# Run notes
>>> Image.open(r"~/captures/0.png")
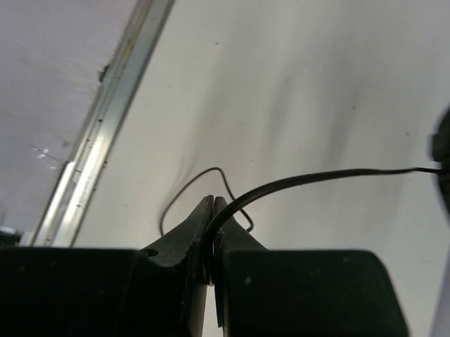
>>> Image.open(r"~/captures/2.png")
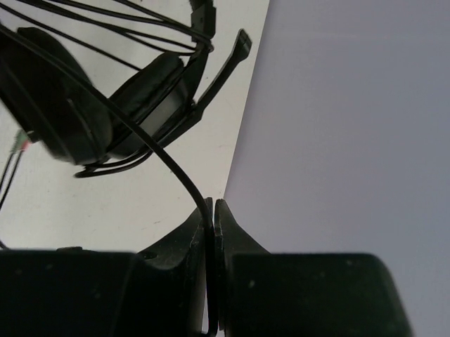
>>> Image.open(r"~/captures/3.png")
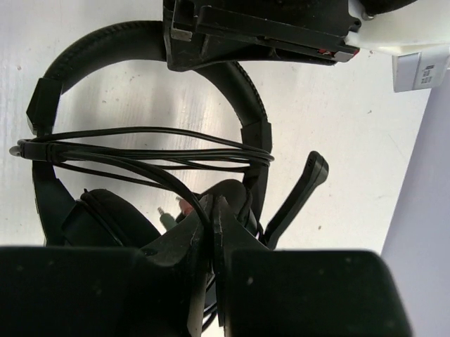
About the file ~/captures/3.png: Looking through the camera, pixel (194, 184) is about 12.5 inches away.
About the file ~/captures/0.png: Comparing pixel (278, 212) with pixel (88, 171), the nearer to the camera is pixel (88, 171).
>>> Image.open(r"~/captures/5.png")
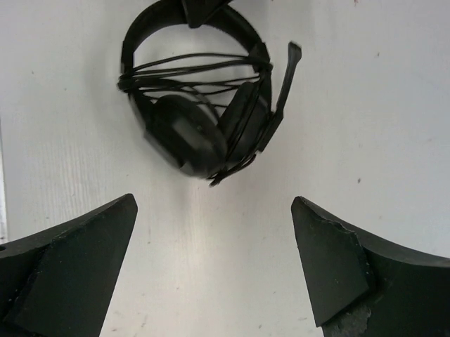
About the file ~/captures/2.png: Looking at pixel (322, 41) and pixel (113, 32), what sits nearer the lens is pixel (113, 32).
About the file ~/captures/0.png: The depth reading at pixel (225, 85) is 16.2 inches.
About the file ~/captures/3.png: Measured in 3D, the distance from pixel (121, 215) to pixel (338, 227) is 16.8 inches.
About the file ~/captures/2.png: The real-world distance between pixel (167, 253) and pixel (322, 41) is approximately 26.3 inches.
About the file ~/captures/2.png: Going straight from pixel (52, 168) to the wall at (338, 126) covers 21.5 inches.
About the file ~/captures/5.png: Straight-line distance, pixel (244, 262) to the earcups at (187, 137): 8.6 inches.
